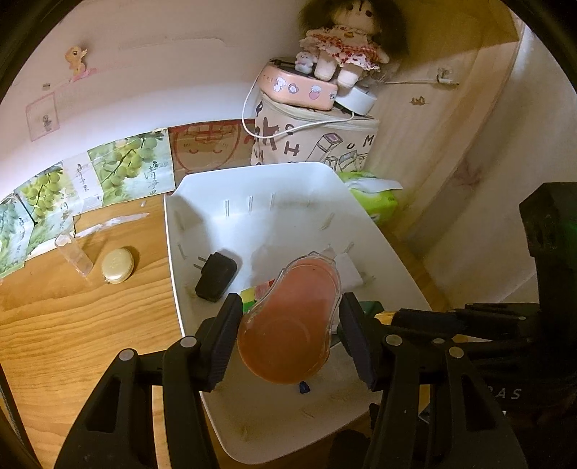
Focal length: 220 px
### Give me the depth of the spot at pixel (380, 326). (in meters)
Approx. 0.085 m

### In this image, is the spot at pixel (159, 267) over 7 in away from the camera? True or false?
True

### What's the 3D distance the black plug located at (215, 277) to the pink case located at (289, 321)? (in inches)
Approx. 6.7 in

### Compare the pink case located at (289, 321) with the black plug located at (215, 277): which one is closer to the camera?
The pink case

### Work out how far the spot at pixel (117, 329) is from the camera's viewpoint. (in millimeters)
Approx. 198 mm

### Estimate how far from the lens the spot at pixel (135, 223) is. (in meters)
Approx. 0.295 m

